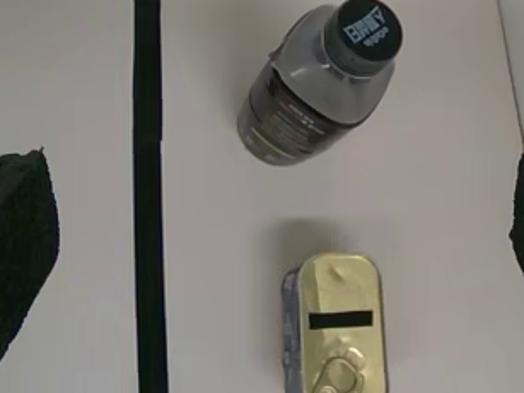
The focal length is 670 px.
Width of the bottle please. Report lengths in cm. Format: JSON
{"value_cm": 6.5}
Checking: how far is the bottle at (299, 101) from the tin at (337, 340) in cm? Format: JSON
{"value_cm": 15.2}
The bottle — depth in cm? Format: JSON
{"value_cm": 38.2}
